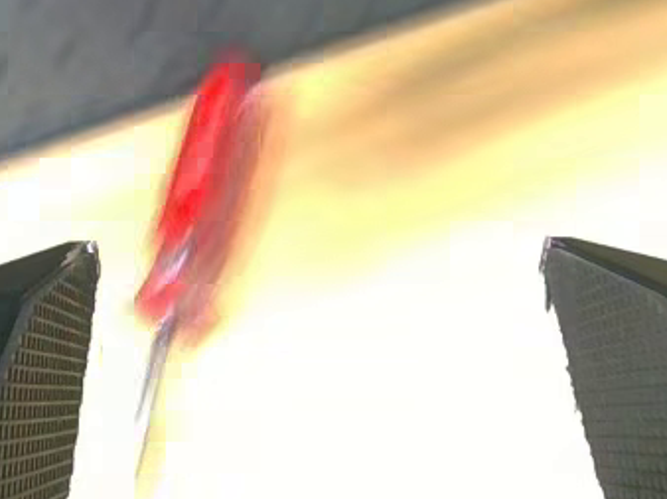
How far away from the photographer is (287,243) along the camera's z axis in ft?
0.753

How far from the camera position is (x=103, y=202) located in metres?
0.242

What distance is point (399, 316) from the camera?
0.217 m

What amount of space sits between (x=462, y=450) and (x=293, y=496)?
0.143 feet

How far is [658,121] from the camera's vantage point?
9.23 inches

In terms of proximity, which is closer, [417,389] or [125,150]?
[417,389]

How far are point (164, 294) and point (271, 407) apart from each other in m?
0.042

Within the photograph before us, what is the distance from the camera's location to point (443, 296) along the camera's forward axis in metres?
0.218

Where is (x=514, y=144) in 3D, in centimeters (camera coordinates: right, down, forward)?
(5.3, -3.2, 23.7)

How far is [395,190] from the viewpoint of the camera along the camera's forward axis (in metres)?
0.234

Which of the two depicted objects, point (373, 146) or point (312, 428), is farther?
point (373, 146)

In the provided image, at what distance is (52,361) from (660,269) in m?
0.067

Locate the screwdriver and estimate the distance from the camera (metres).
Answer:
(202, 202), 0.221 metres

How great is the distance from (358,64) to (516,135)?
56 millimetres

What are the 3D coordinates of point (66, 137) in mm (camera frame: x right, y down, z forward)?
(-90, -38, 253)

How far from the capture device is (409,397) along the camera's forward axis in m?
0.207

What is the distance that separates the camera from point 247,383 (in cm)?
21.3
